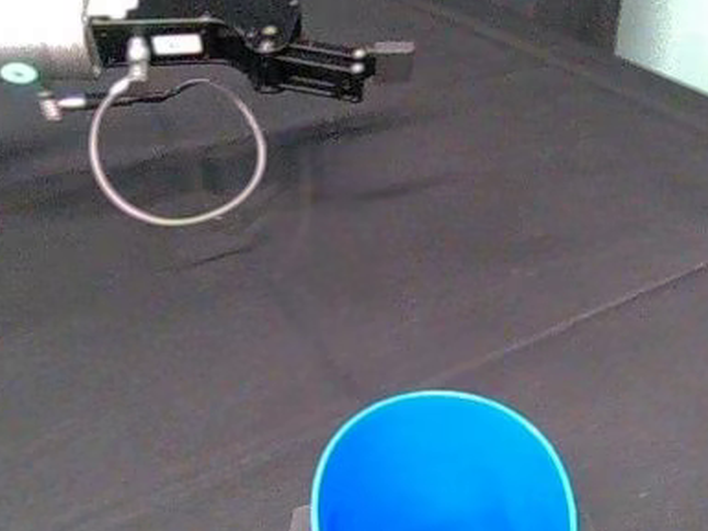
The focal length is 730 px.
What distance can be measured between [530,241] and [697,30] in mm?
597

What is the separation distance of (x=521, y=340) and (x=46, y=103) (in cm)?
27.2

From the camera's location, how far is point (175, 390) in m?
0.313

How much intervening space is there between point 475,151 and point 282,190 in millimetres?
128

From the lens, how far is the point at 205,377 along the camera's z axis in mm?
318

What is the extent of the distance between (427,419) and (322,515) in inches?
1.33

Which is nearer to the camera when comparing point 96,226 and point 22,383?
point 22,383

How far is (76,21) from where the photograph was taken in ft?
1.104

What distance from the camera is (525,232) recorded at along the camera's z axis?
0.390m

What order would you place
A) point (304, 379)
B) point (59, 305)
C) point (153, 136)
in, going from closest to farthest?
point (304, 379) < point (59, 305) < point (153, 136)

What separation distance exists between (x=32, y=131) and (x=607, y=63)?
0.446 m

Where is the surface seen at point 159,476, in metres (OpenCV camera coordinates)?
(-0.074, 0.080, 0.275)

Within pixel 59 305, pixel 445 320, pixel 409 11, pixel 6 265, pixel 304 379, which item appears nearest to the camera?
pixel 304 379

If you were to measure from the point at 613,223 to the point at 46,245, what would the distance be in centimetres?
31.7

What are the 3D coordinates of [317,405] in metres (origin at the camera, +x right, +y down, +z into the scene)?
(-0.015, 0.058, 0.298)

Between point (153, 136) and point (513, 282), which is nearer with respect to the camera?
point (513, 282)

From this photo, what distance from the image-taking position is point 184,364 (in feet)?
1.071

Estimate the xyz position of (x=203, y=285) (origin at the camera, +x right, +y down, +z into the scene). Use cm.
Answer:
(-7.7, 1.1, 37.5)

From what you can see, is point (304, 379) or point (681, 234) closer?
point (304, 379)

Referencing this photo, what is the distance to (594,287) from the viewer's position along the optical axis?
34.5 cm

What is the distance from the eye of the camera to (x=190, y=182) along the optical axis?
18.35 inches

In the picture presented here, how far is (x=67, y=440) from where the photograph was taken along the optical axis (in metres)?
0.295

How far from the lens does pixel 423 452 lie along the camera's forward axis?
178 millimetres
